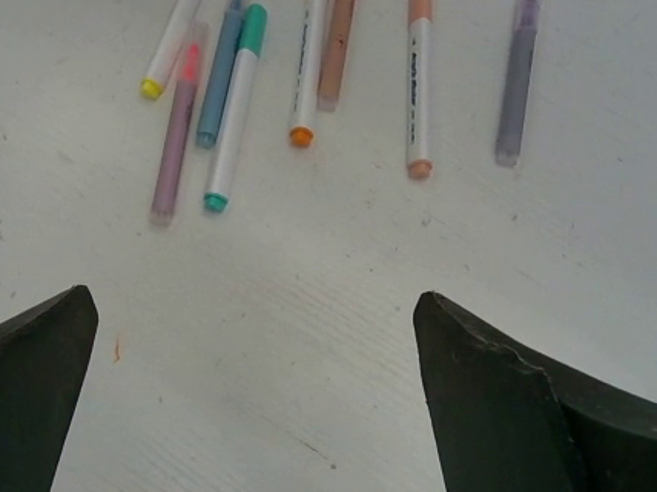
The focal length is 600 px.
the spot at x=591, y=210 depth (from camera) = 32.9 centimetres
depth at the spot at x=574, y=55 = 35.0 centimetres
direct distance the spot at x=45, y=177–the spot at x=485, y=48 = 25.7 centimetres
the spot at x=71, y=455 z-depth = 28.2 centimetres
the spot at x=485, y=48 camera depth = 34.8 centimetres
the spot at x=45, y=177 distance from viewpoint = 31.5 centimetres
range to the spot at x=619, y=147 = 33.8 centimetres
